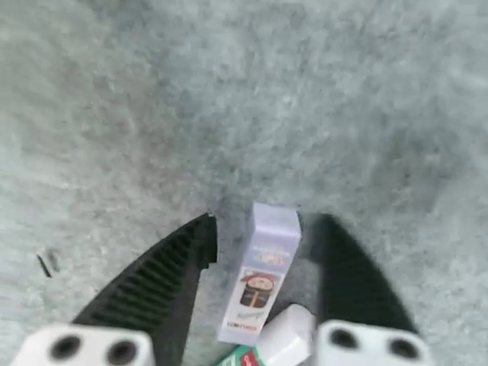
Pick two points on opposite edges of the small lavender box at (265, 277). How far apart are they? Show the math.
True size: about 1.6 cm
Edge pixels: (238, 269), (282, 282)
Size in the image = sqrt((282 - 238)^2 + (282 - 269)^2) = 46 px
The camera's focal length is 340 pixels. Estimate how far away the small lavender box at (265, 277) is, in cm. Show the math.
Distance from the camera = focal length * true size / size in the image = 340 * 1.6 / 46 = 11.8 cm
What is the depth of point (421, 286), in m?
0.137
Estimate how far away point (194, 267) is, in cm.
11.2
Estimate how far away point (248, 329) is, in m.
0.137
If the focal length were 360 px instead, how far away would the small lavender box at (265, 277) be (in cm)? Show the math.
Distance from the camera = focal length * true size / size in the image = 360 * 1.6 / 46 = 12.5 cm
